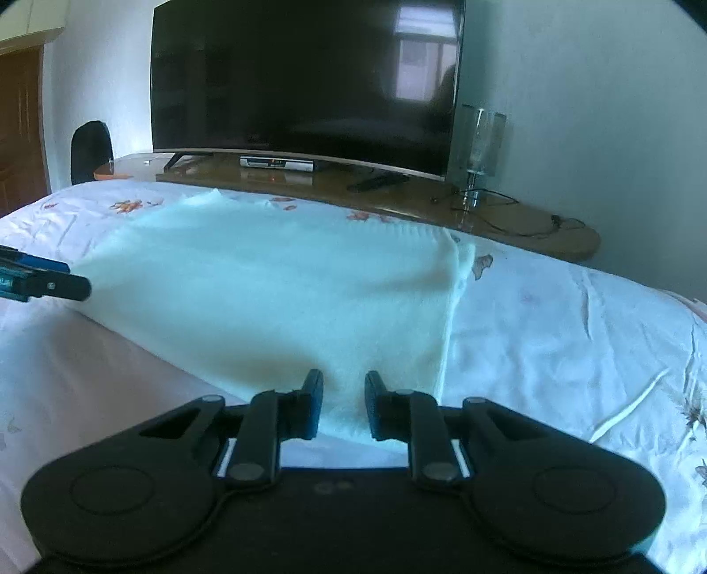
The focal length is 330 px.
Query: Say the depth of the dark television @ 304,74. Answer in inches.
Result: Its depth is about 30.1 inches.
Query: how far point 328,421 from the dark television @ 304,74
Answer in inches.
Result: 36.9 inches or so.
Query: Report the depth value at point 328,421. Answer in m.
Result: Roughly 0.168 metres from the viewpoint.
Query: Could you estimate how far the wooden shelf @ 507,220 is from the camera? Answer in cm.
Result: The wooden shelf @ 507,220 sits about 76.8 centimetres away.
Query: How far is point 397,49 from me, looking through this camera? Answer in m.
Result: About 0.644 metres from the camera.
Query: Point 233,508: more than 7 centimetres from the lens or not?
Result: No
